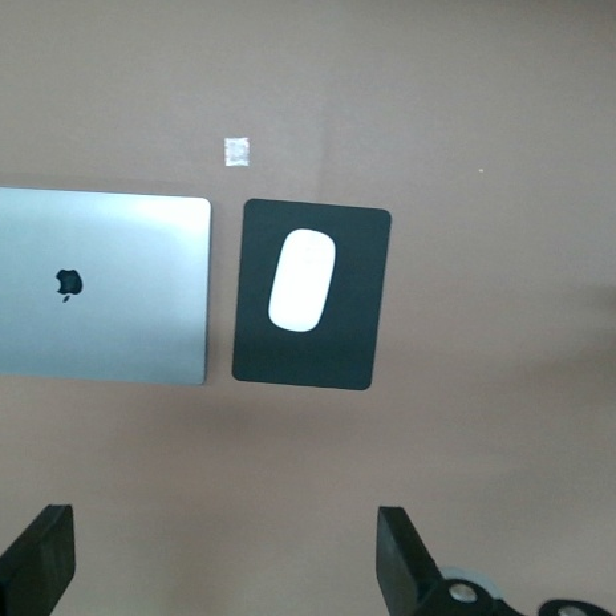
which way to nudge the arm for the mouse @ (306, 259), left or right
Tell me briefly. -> My answer: right.
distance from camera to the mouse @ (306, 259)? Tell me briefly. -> Around 0.576 m.
